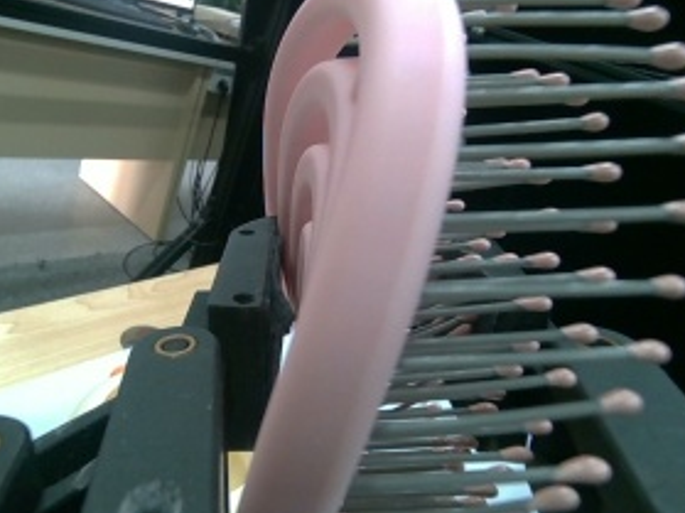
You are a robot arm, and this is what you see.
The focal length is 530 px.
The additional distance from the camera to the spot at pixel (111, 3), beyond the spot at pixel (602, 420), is 136 centimetres.
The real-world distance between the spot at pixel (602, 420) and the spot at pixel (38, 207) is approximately 212 centimetres.
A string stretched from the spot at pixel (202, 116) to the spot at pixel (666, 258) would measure 141 centimetres.
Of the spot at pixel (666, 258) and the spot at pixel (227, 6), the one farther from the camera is the spot at pixel (227, 6).
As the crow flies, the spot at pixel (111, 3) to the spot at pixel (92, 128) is 36 centimetres.
